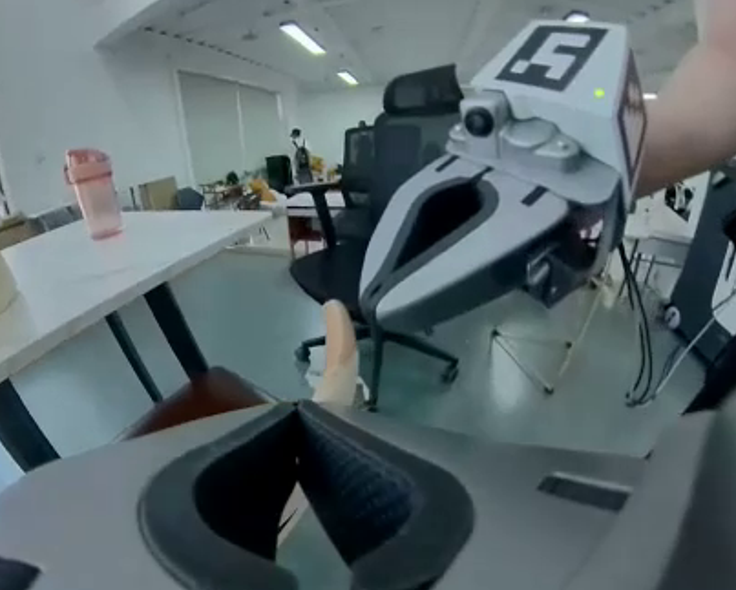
[request] Work out how far pixel <364, 329> is from the camera's viewpoint.
[reply] roughly 4.0 ft
[request] Pixel <479, 150> and pixel <128, 55>: which is further from the camera?
[reply] pixel <128, 55>
[request] Estimate how far pixel <77, 75> lies from pixel <198, 130> in the physical scene.
[reply] roughly 6.4 ft
[request] Tell me the distance between the camera and pixel <198, 130>.
[reply] roughly 10.2 ft
[request] So how far away from us is pixel <340, 55> in this picture?
[reply] roughly 12.5 ft
[request] Please determine how far apart pixel <128, 55> and pixel <148, 300> are.
[reply] roughly 12.1 ft
[request] How far away does pixel <77, 75> sit from the point where this was shot?
[reply] roughly 3.9 ft
[request] Estimate the real-world distance between pixel <340, 55> and pixel <479, 150>.
[reply] roughly 17.9 ft
